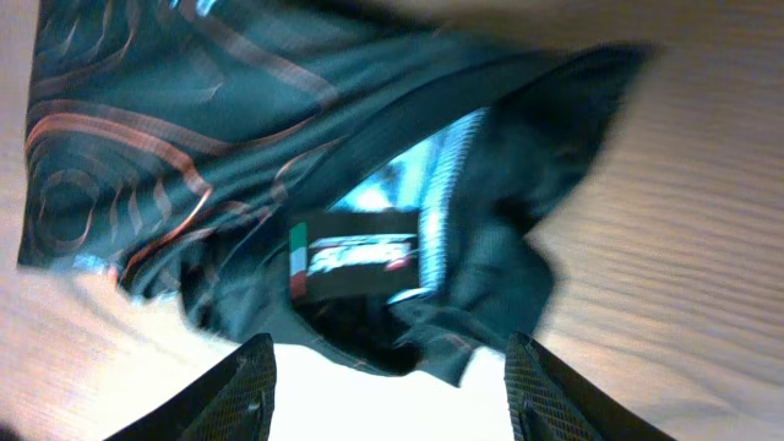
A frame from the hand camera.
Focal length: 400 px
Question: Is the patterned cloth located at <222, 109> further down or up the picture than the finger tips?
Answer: up

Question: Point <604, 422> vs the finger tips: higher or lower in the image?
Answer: lower

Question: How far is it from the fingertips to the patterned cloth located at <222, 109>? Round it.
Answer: around 6 inches

